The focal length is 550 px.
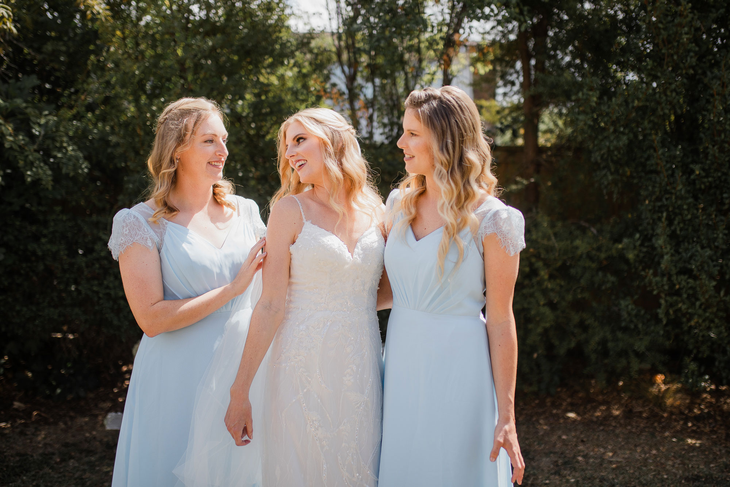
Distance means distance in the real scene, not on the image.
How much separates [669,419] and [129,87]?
5.32m

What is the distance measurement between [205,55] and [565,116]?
3.12m

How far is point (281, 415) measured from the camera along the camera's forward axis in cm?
228

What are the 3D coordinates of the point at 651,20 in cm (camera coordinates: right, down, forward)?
(216, -168, 414)

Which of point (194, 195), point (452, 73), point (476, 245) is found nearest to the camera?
point (476, 245)

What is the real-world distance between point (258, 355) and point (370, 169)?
1.65 meters

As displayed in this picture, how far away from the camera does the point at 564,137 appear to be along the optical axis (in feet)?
17.0

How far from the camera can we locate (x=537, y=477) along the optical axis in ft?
12.7

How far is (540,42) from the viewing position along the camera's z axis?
5.05m

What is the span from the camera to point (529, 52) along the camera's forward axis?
5.27 metres

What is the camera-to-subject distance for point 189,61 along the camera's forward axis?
4535 mm

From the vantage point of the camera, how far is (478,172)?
2291 mm

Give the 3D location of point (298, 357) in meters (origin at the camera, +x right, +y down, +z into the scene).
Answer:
(-0.28, 0.48, 2.29)

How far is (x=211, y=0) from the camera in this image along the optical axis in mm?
4801

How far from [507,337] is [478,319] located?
0.50ft

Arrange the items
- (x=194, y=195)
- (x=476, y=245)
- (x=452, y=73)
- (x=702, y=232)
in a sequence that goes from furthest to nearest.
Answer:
(x=452, y=73), (x=702, y=232), (x=194, y=195), (x=476, y=245)

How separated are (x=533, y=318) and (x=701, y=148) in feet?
6.03

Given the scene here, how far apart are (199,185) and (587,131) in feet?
10.4

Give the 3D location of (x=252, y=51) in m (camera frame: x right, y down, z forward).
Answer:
(-1.01, -1.73, 4.96)

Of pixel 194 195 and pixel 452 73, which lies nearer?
pixel 194 195

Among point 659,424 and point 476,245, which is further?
point 659,424

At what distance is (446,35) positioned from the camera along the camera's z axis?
4.78 metres

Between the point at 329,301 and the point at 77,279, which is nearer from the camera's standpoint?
the point at 329,301
